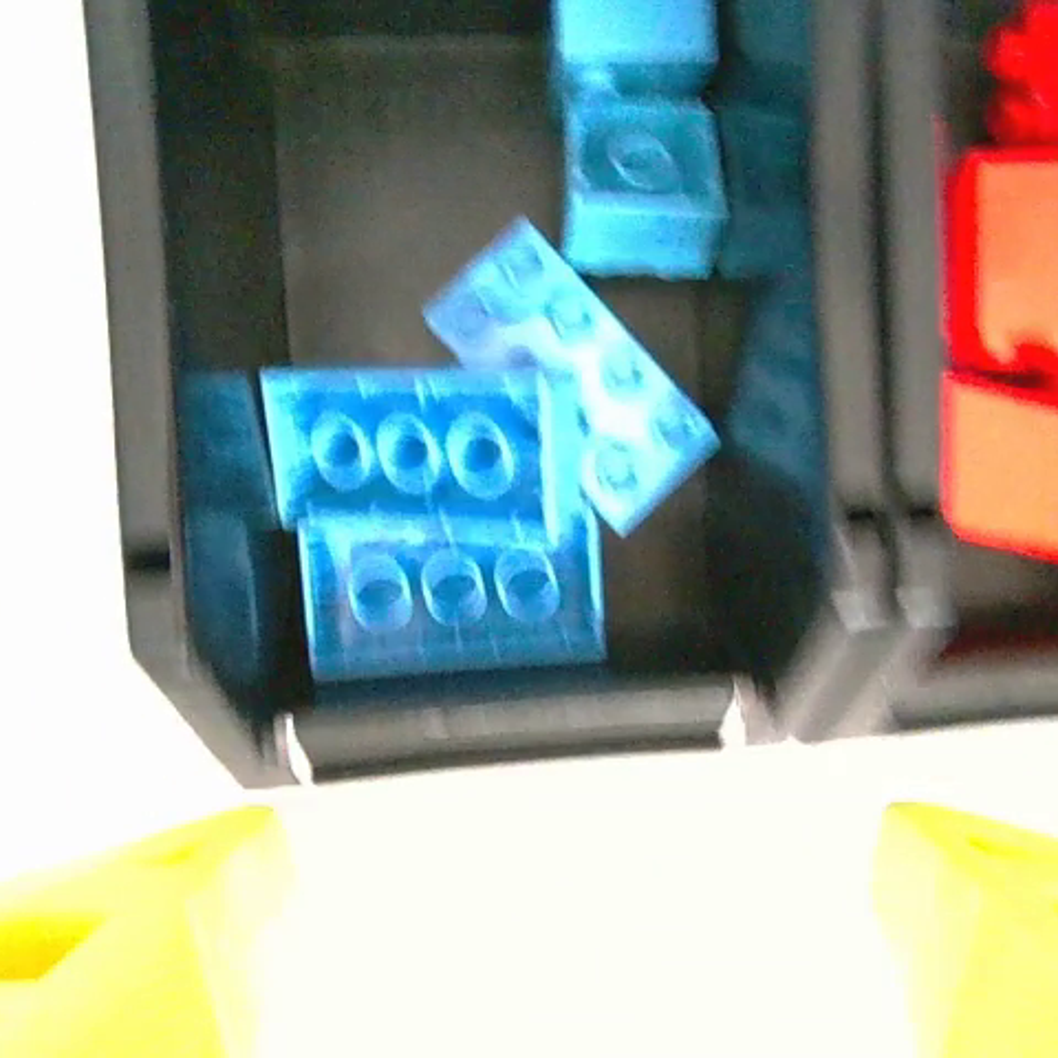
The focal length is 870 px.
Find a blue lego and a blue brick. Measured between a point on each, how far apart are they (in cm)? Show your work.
Blue lego: at (644, 188), depth: about 18.2 cm
Blue brick: at (419, 600), depth: about 18.8 cm
Difference in the image plane: about 10.0 cm
Depth difference = 18.8 - 18.2 = 0.6 cm
Distance = sqrt(difference in the image plane^2 + depth difference^2) = sqrt(10.0^2 + 0.6^2) = 10.0 cm
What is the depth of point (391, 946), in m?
0.22
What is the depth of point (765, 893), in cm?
22.7
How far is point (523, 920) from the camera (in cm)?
22.2
